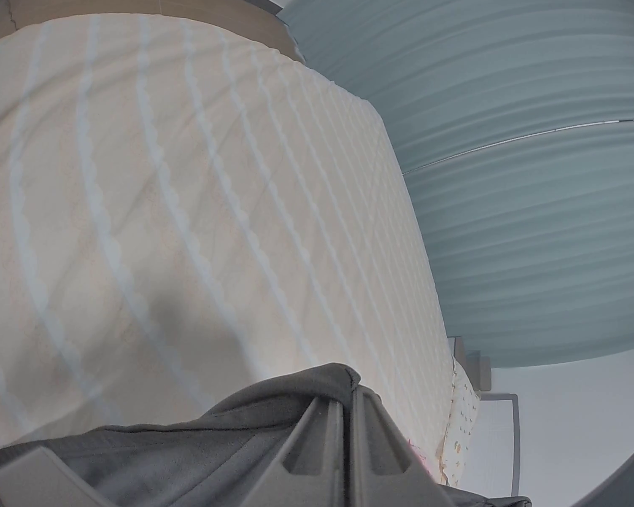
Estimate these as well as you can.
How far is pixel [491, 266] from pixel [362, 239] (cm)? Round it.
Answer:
Roughly 120 centimeters in a straight line.
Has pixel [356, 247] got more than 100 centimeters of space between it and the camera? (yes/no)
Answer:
No.
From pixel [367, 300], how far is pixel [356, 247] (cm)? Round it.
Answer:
12 centimeters
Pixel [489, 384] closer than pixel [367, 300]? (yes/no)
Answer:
No.
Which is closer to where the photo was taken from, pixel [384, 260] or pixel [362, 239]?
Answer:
Pixel [362, 239].
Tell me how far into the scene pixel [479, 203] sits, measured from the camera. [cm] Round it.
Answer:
The depth is 109 centimeters.
